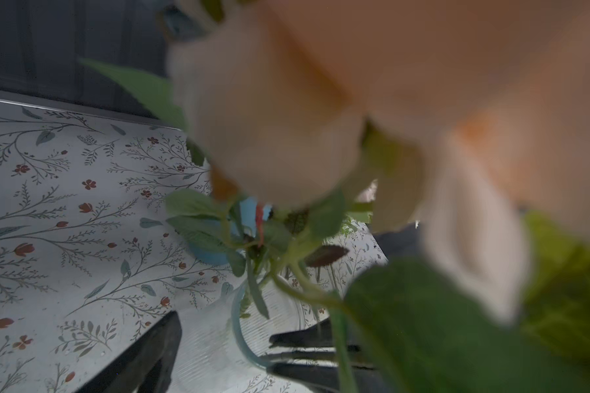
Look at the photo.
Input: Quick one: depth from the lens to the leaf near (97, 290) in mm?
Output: 276
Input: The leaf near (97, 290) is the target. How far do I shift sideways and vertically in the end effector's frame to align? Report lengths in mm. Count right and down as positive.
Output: (-238, 134)
